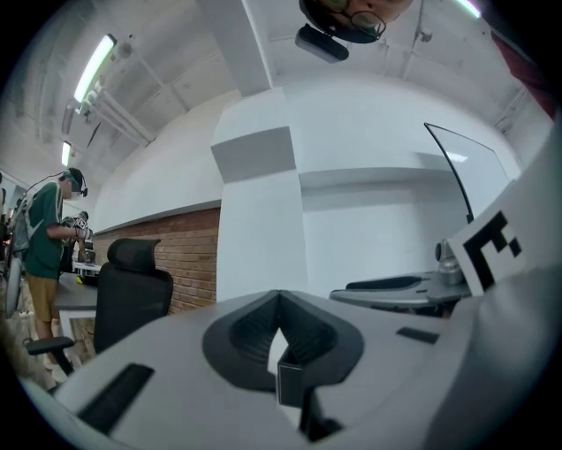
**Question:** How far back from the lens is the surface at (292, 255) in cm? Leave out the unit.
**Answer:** 51.0

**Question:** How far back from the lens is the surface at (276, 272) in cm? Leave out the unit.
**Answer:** 50.4

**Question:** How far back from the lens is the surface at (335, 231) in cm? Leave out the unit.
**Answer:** 68.8

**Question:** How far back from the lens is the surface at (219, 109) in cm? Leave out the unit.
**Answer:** 111.8

